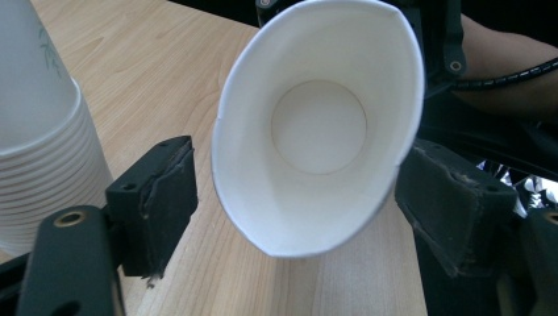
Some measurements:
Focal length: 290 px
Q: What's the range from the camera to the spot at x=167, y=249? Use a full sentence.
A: The range from the camera to the spot at x=167, y=249 is 88 mm.
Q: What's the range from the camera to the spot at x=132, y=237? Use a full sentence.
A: The range from the camera to the spot at x=132, y=237 is 76 mm.
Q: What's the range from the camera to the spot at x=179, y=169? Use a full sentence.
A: The range from the camera to the spot at x=179, y=169 is 92 mm.
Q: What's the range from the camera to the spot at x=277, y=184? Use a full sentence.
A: The range from the camera to the spot at x=277, y=184 is 136 mm.
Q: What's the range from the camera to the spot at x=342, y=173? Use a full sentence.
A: The range from the camera to the spot at x=342, y=173 is 141 mm.
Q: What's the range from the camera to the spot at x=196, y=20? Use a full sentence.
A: The range from the camera to the spot at x=196, y=20 is 430 mm.
